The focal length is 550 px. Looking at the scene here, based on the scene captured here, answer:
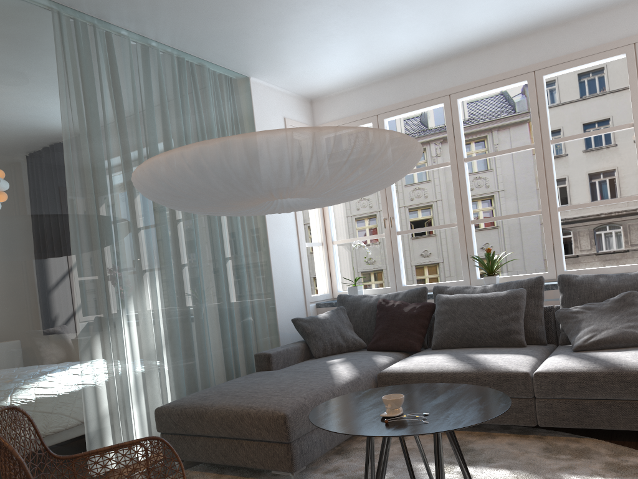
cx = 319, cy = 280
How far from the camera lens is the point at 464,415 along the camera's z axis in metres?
2.10

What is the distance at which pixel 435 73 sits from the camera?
4768 mm

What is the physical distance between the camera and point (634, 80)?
3.99 metres

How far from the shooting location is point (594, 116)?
52.7m

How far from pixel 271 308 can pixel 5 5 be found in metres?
2.70

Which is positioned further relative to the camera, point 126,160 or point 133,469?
point 126,160

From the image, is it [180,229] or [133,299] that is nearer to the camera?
[133,299]

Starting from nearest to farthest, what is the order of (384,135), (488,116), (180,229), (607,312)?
(384,135) < (607,312) < (180,229) < (488,116)

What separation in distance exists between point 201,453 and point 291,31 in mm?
2864

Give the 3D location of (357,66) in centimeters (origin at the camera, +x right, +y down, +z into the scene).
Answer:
(32, -182, 467)

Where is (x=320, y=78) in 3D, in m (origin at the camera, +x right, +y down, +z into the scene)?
(0.01, -1.78, 4.85)

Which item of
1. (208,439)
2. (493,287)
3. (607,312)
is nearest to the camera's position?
(208,439)

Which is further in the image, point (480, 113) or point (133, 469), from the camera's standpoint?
point (480, 113)

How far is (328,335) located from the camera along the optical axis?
4299 mm

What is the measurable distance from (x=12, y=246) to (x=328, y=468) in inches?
79.7

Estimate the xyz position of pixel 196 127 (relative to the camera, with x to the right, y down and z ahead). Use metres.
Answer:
(-0.90, -1.12, 4.04)

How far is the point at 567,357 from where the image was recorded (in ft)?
10.4

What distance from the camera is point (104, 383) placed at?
319 cm

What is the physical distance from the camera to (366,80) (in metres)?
5.03

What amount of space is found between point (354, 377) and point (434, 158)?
61.5 metres

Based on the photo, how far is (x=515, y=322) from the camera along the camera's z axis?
373 cm

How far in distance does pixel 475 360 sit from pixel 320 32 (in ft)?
8.24

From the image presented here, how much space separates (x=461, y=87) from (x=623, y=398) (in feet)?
9.53
